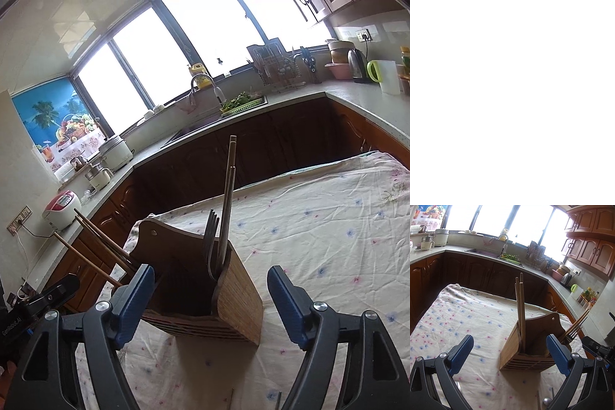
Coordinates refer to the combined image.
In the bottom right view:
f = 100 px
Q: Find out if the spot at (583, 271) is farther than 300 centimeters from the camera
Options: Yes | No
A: No
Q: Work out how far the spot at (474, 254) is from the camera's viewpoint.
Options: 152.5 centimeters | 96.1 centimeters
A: 96.1 centimeters
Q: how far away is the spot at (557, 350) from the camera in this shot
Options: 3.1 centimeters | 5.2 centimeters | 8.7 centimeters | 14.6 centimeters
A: 8.7 centimeters
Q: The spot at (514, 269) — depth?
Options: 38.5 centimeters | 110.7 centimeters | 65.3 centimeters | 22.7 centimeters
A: 110.7 centimeters
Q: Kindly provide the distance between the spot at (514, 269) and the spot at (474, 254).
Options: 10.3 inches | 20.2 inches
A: 20.2 inches
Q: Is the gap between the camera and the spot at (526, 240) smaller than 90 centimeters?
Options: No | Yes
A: No
